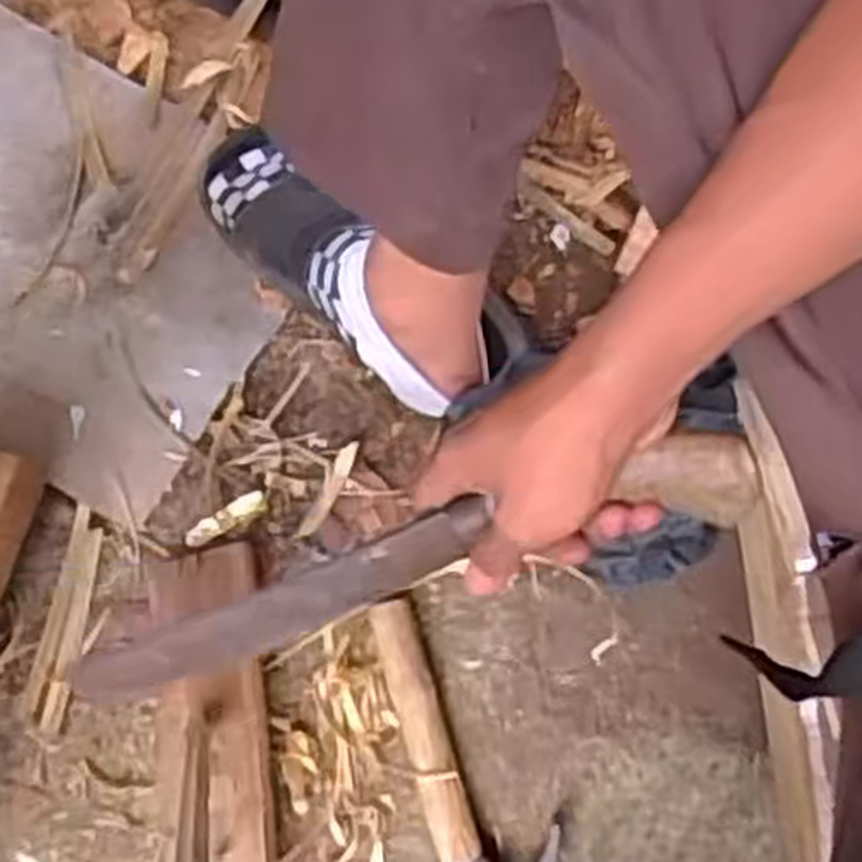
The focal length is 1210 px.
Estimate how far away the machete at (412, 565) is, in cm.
57.0
